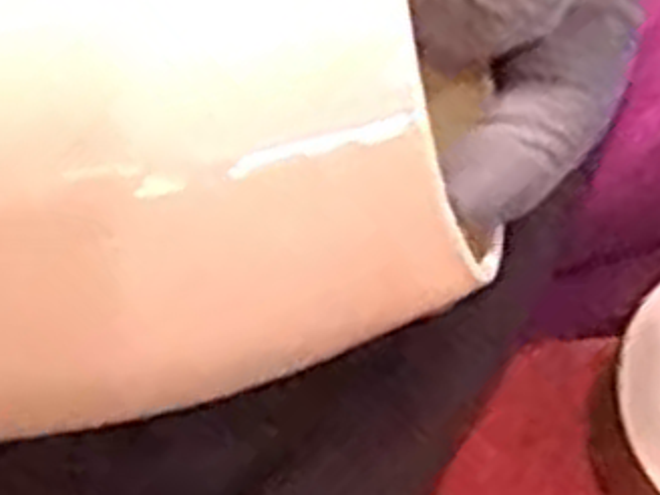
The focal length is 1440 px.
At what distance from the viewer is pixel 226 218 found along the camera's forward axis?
10.23 inches

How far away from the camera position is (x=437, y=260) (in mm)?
260

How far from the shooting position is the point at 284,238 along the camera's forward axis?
26.0 cm

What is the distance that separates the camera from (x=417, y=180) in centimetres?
24.7

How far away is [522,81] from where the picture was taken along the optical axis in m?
0.309

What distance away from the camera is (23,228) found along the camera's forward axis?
0.267m

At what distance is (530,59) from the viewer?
30.7 cm

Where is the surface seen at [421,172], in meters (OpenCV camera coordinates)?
(0.015, -0.013, 0.246)

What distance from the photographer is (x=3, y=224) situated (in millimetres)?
268

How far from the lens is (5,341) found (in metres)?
0.274
